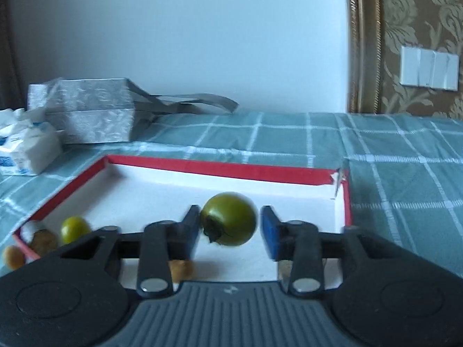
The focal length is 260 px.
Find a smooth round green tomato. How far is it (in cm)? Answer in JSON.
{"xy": [228, 219], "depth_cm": 12.4}
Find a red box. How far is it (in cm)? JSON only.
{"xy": [204, 168], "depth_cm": 30.3}
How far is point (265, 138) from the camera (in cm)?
41.8
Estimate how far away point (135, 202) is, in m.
0.290
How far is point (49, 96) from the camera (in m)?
0.436
